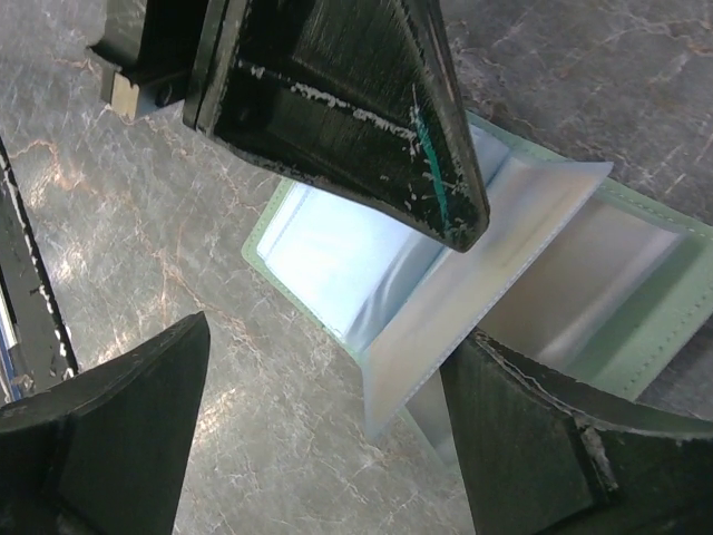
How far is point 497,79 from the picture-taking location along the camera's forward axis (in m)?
0.183

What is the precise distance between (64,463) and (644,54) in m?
0.192

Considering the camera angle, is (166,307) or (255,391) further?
(166,307)

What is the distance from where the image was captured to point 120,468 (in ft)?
0.275

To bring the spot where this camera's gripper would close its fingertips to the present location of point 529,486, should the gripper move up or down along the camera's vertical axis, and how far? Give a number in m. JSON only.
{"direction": "down", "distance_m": 0.020}

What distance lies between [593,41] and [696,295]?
0.090 meters

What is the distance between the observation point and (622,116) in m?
0.163

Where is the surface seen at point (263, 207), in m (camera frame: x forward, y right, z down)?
(0.230, -0.045, -0.029)

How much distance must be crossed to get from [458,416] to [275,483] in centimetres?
11.8

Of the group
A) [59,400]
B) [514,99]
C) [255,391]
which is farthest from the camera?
[255,391]

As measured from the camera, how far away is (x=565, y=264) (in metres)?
0.166

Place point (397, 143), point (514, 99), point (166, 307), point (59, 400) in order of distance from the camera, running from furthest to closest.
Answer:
1. point (166, 307)
2. point (514, 99)
3. point (397, 143)
4. point (59, 400)

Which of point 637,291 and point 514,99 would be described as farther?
point 514,99

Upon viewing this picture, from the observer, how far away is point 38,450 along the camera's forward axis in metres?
0.060

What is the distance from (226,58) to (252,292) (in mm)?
133

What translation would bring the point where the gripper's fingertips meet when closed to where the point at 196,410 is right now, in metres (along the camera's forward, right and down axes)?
(-0.016, -0.034, 0.023)

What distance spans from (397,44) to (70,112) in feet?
0.976

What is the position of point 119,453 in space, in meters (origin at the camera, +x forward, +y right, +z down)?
(0.084, -0.043, 0.033)

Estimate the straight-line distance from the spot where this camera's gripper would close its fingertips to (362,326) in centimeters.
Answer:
4.2

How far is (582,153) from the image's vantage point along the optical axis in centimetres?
16.7

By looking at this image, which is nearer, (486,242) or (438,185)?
(438,185)

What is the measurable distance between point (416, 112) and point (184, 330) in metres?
0.082

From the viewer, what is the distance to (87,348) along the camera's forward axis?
0.284 meters

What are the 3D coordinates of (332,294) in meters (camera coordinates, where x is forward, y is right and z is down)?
(0.197, -0.010, 0.011)

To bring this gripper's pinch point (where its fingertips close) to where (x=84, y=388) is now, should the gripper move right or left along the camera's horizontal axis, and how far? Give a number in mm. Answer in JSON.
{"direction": "left", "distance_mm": 39}

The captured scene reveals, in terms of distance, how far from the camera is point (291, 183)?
0.218 metres

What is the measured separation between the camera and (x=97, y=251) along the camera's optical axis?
28.9cm
